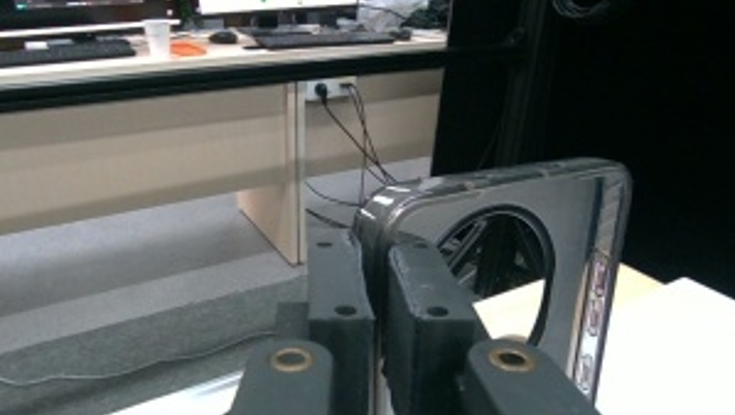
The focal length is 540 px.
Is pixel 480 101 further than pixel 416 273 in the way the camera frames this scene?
Yes

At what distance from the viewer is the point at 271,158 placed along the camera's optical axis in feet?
5.574

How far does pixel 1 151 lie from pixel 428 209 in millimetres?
1522

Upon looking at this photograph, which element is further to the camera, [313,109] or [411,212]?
[313,109]

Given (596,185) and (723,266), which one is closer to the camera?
(596,185)

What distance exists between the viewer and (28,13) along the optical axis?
4.920ft

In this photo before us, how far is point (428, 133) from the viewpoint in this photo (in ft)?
6.306

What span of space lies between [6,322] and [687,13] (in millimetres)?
1930

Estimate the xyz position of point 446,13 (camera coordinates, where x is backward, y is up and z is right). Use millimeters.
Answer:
(-1959, 686, 274)

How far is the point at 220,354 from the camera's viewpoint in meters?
1.460

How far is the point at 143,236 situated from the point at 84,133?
743 mm

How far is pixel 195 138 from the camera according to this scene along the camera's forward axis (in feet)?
5.073

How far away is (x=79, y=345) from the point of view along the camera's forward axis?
1458mm

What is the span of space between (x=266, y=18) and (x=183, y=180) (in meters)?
0.671

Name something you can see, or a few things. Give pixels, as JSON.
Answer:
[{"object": "case", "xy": [544, 249]}]

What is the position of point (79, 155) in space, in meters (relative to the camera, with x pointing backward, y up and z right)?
(-1.402, 0.142, -0.785)

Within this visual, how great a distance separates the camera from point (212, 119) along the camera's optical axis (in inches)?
60.87

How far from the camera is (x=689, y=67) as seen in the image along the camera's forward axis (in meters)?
1.149
